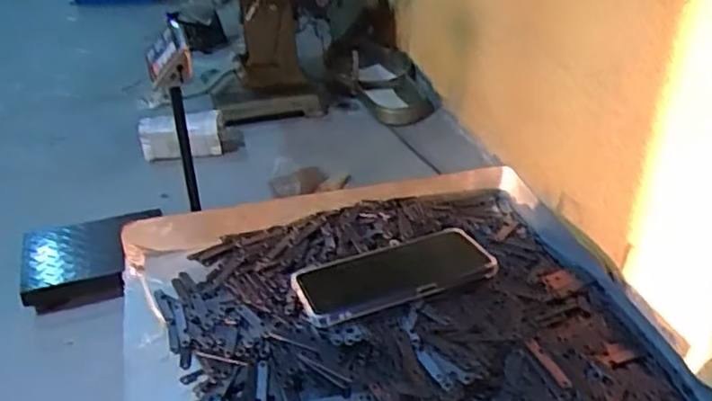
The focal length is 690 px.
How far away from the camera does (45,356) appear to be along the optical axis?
1752 mm

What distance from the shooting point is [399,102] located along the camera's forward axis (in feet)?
9.457

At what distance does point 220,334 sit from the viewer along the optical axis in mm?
566

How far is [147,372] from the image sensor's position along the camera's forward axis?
0.543 metres

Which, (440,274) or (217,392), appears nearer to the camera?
(217,392)

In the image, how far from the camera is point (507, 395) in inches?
18.73

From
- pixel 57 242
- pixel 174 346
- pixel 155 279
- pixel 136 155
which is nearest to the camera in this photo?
pixel 174 346

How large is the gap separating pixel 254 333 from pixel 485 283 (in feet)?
0.636

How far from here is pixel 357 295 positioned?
56.8cm

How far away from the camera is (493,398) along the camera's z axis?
47.3 centimetres

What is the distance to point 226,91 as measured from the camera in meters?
2.824

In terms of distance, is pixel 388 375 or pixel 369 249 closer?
pixel 388 375

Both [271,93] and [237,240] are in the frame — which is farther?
[271,93]

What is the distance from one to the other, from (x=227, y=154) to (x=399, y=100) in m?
0.767

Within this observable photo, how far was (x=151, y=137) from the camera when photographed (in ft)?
8.210

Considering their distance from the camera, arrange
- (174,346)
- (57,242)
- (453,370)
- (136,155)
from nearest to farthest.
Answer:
1. (453,370)
2. (174,346)
3. (57,242)
4. (136,155)

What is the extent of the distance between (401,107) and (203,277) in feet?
7.638

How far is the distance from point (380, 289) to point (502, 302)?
100 millimetres

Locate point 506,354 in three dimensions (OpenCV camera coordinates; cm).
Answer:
(11.0, 11.3, 50.6)

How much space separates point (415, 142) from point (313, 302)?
89.16 inches

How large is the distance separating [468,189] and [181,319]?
1.070 feet

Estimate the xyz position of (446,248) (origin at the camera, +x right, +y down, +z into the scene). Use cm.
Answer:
(8.0, 4.2, 60.9)

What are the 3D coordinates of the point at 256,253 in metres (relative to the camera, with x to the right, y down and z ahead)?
(-0.094, 0.050, 0.652)
